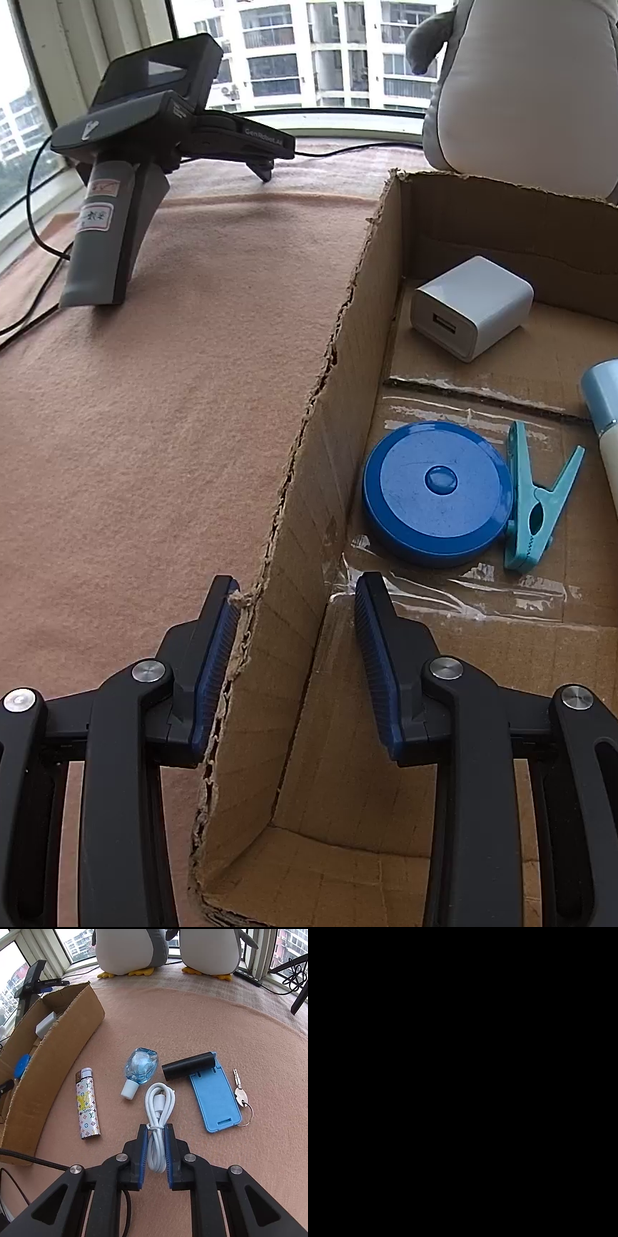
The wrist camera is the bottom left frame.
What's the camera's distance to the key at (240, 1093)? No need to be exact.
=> approx. 13cm
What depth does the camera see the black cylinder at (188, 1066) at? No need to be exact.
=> approx. 14cm
